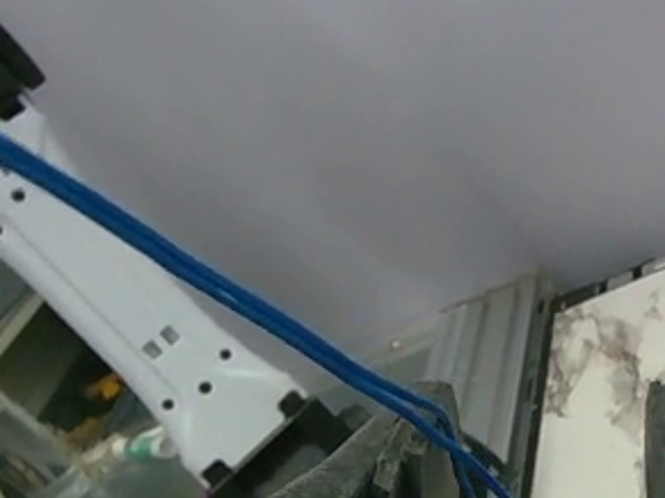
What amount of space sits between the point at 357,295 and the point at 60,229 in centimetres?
36.6

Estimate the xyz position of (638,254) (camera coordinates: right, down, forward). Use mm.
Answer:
(233, 4, 733)

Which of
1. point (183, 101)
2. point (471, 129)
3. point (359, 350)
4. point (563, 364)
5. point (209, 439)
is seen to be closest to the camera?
point (209, 439)

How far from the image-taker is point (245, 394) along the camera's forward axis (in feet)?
1.63

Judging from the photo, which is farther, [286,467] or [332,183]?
[332,183]

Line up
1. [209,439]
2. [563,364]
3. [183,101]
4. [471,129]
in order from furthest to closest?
[183,101] > [471,129] > [563,364] > [209,439]

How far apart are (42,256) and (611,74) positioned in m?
0.38

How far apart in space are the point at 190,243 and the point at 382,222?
0.16 m

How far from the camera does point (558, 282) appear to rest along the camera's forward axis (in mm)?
767

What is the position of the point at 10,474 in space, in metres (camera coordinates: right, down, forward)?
(-0.274, 0.199, 0.961)

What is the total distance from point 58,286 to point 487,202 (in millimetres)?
349

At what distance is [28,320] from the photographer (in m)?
2.76

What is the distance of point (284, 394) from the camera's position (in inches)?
19.69

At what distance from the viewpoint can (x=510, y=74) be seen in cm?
68.1

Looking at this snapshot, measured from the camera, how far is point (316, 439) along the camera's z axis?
0.50m

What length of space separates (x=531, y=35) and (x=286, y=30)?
0.17 meters

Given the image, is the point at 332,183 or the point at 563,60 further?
the point at 332,183

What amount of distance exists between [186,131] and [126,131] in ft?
0.15

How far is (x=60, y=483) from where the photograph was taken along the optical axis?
996 millimetres

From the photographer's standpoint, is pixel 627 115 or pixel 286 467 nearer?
pixel 286 467

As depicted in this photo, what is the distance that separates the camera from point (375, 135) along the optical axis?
74.0cm

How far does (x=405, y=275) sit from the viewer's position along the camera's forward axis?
2.635ft

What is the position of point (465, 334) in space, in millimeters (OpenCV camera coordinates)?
(102, 66, 763)
